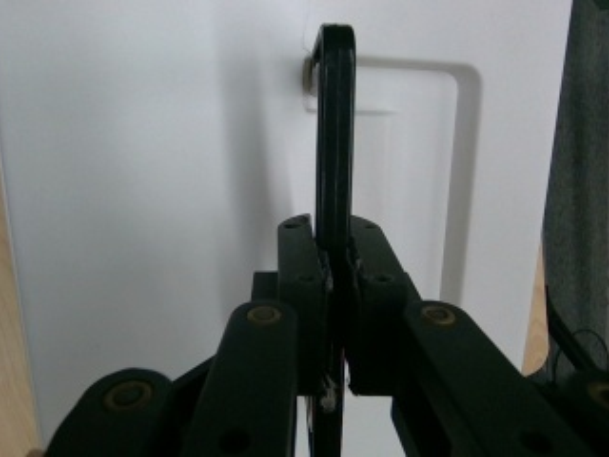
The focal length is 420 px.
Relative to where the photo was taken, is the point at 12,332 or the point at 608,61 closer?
the point at 12,332

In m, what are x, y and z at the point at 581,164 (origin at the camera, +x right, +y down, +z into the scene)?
(0.822, -0.189, 1.246)

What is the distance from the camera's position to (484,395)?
0.055m

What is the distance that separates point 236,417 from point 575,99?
145.1cm

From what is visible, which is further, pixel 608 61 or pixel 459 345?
pixel 608 61

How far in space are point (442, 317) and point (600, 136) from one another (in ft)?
4.883

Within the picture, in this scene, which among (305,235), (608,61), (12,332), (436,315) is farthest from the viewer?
(608,61)

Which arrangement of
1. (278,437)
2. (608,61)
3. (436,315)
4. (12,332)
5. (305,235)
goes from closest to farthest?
(278,437)
(436,315)
(305,235)
(12,332)
(608,61)

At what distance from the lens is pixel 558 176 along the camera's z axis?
122.5 cm

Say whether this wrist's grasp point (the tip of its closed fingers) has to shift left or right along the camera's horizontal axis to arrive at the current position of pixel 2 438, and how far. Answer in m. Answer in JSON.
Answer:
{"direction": "left", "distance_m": 0.222}

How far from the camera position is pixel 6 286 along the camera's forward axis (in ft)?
0.908

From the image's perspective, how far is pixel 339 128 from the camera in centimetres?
8.7

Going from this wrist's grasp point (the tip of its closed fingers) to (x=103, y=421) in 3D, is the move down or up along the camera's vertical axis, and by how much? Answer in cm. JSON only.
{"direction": "down", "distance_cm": 1.8}

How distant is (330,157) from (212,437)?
59mm

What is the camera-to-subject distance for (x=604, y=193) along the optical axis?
1.293 m

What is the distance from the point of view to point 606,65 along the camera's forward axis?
1.220 meters

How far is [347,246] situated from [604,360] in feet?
5.659

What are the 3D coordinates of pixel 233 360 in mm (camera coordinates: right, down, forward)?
(-11, 20, 61)

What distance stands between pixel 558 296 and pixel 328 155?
4.771 feet

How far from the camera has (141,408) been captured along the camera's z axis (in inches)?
2.12

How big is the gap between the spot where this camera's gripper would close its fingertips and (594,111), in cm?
144.6

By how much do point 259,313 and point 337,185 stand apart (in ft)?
0.108

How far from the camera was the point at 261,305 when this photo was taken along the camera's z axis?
74mm

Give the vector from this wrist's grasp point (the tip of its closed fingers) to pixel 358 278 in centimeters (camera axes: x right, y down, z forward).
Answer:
(0.5, 0.3, -3.2)

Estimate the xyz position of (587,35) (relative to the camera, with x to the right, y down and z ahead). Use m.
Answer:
(0.798, -0.546, 1.183)

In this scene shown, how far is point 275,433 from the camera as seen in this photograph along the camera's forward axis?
0.159 ft

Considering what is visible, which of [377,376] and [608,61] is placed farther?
[608,61]
